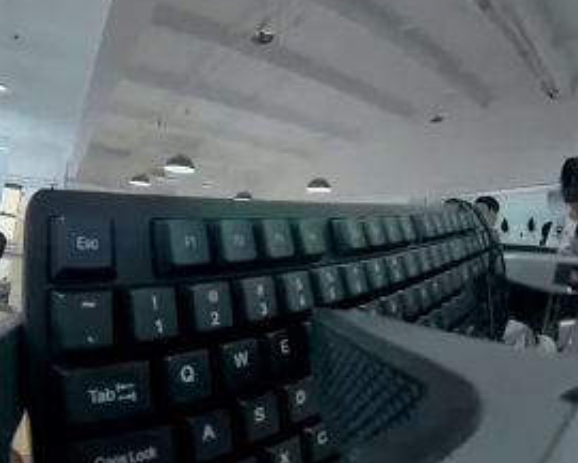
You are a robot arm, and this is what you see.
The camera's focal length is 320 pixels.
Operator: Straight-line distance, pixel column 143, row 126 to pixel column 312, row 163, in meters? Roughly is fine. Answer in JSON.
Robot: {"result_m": 4.11}
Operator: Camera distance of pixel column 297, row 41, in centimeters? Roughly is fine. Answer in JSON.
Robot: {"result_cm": 377}
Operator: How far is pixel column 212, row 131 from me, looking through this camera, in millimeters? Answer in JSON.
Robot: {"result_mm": 6250}
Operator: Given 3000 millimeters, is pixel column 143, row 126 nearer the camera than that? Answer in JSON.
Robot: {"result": false}
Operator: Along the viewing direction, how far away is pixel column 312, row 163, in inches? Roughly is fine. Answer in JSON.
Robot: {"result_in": 314}
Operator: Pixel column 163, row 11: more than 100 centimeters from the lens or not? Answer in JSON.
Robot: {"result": true}
